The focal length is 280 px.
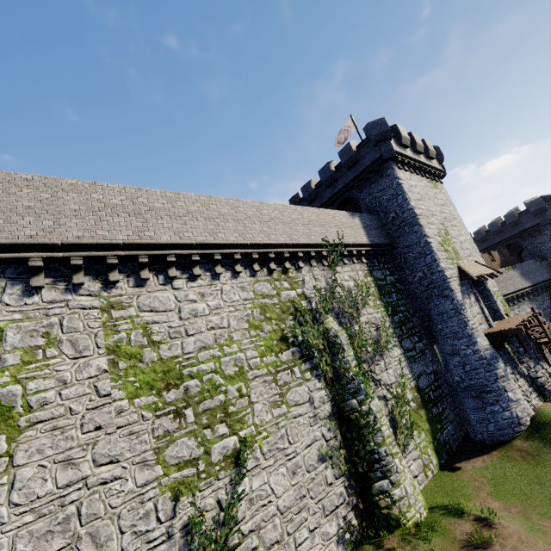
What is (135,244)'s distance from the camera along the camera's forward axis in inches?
394

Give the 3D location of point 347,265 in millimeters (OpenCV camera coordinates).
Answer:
(4652, -641, 17828)

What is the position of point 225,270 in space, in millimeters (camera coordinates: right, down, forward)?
(-2228, -213, 12398)

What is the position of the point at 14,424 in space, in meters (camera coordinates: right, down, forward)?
(-6.64, 3.80, 7.00)

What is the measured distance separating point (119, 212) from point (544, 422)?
23.9m

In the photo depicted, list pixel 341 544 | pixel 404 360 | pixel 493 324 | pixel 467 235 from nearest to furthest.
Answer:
1. pixel 341 544
2. pixel 404 360
3. pixel 493 324
4. pixel 467 235

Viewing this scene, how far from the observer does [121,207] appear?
1026cm

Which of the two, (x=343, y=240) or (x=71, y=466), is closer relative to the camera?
(x=71, y=466)

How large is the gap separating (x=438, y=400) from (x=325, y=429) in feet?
33.4

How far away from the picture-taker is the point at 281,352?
40.7 ft

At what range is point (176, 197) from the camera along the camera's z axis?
1181 cm

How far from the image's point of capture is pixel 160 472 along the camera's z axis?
8305 millimetres

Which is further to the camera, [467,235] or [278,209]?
[467,235]

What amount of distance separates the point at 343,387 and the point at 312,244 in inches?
304

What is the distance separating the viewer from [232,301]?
11961 millimetres

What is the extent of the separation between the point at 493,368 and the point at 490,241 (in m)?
30.0

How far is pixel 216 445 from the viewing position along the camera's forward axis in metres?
9.45

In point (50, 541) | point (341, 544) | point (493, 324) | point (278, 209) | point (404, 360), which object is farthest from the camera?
point (493, 324)

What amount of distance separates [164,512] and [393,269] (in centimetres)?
1934

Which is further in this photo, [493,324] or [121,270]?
[493,324]

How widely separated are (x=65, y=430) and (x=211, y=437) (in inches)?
167

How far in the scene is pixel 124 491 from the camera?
7.69 m

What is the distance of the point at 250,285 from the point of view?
12.8m
